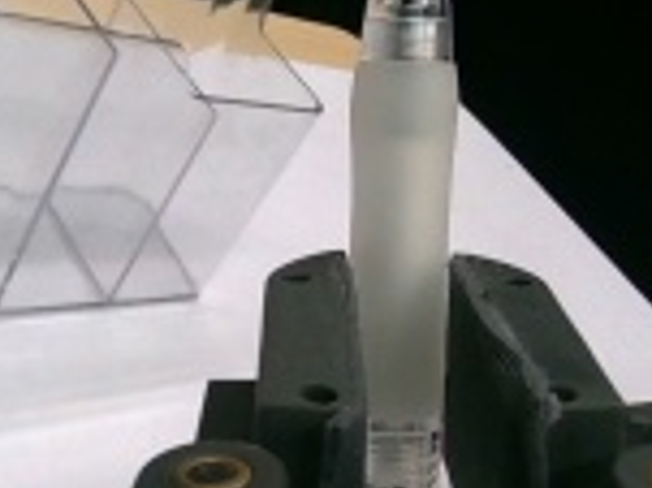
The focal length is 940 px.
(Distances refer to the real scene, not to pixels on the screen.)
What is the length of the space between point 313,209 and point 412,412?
0.34 m

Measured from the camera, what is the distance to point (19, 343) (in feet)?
0.91

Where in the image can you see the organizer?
(28, 136)

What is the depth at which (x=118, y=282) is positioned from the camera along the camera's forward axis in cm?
30.2

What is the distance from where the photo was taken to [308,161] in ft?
1.53

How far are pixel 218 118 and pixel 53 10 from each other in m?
0.05

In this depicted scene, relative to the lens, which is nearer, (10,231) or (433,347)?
(433,347)

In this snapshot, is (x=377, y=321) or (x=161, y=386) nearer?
(x=377, y=321)

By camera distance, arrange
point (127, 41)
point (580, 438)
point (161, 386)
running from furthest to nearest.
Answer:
point (161, 386), point (127, 41), point (580, 438)

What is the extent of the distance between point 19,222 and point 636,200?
2.898 feet

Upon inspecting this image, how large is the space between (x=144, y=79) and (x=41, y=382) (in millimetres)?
93

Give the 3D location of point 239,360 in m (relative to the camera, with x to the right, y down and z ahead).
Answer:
(-0.030, 0.041, 0.326)

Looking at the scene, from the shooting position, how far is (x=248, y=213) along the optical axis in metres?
0.31

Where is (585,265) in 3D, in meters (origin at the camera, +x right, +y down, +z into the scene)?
(0.156, 0.014, 0.563)

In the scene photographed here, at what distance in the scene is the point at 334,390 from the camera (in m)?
0.08

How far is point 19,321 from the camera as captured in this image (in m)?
0.28

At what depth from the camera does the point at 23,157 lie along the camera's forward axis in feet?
0.79

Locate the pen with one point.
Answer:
(403, 174)

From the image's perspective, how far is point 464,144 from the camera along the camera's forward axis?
0.60 m
